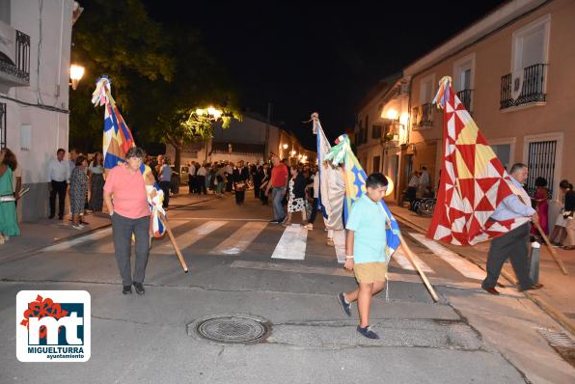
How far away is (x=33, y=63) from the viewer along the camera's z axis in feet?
39.1

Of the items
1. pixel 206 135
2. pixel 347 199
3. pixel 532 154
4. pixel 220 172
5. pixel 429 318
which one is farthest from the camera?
pixel 206 135

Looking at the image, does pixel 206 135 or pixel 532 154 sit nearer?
pixel 532 154

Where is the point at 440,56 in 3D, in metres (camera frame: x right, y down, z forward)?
(6.53, -5.79, 20.45)

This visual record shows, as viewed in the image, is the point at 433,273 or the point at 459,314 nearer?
the point at 459,314

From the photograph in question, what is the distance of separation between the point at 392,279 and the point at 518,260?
1.78 meters

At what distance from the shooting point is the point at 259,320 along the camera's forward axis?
16.5 ft

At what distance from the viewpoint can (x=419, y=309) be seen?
224 inches

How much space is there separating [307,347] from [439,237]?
451 centimetres

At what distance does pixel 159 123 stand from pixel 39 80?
14.6 meters

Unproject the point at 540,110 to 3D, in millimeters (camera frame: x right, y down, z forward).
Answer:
(6930, -2230, 13093)

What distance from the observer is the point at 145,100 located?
25.7 meters

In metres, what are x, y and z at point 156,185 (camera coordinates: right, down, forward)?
(-1.90, -0.09, 6.96)

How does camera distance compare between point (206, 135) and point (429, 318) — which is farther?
point (206, 135)

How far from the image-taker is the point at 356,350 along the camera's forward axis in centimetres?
434

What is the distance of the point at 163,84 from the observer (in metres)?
26.1

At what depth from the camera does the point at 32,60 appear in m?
11.9

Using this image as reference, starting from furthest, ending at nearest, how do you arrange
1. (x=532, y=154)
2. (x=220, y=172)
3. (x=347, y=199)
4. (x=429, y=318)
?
(x=220, y=172) → (x=532, y=154) → (x=347, y=199) → (x=429, y=318)

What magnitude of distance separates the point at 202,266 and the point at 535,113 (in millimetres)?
10655

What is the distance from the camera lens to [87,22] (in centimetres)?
2023

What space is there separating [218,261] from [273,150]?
55705 millimetres

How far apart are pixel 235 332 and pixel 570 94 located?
1115 cm

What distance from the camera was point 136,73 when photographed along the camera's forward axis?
84.6ft
